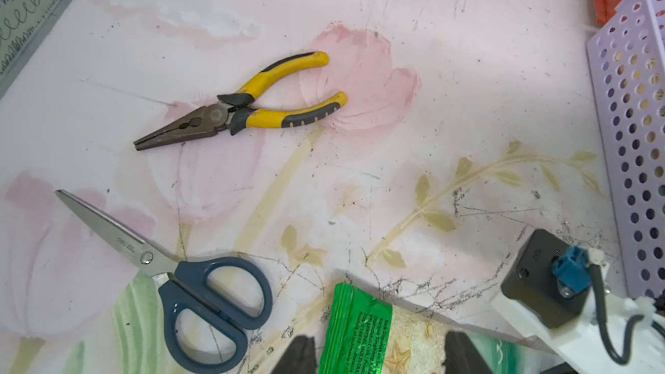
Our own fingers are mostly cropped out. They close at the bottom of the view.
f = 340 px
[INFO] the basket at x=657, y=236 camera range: 26.8 cm
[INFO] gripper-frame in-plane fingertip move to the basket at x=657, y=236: 21.8 cm to the right, then 8.4 cm down
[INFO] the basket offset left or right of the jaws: 21.8 cm to the right
